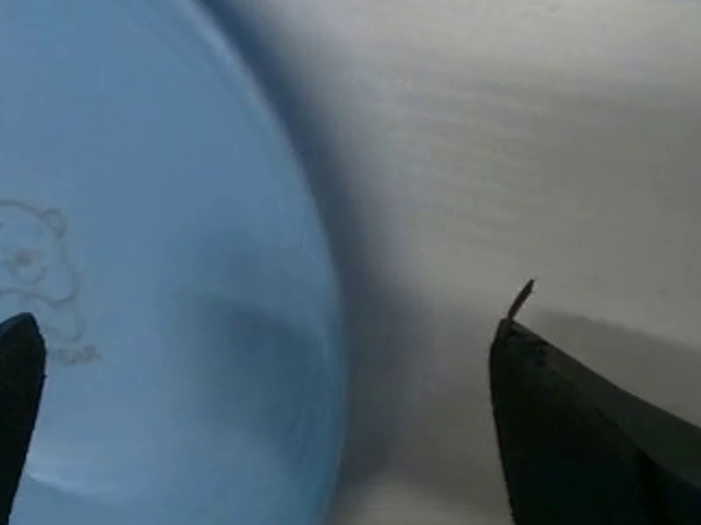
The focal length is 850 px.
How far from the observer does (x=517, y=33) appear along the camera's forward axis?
153mm

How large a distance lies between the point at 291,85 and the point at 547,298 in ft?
0.217

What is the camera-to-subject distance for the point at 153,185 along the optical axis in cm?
18.8

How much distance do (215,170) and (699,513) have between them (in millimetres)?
127

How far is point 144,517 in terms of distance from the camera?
22.2cm

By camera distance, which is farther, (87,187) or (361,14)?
(87,187)

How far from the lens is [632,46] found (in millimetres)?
147

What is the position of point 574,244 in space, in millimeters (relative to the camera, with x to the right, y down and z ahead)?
(42, -4, 162)

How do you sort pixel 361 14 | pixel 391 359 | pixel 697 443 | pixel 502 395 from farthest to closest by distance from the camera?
pixel 391 359 > pixel 361 14 > pixel 502 395 > pixel 697 443

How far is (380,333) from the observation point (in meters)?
0.184

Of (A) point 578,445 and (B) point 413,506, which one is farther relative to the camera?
(B) point 413,506

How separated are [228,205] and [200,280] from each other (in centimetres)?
2.2

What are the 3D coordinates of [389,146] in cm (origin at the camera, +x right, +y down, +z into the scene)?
(0.8, -2.3, 16.9)

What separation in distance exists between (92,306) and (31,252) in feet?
0.070

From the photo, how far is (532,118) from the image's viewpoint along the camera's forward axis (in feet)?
0.516

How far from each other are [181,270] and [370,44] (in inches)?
2.67

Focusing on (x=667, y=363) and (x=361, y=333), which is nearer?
(x=667, y=363)

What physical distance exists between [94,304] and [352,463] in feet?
0.242

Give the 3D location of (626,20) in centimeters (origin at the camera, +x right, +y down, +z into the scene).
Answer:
(4.7, -4.1, 14.6)

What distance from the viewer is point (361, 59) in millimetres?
165

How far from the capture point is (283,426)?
192mm

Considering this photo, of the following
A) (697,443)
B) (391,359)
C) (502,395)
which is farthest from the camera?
(391,359)

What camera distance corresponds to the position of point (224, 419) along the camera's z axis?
203 mm
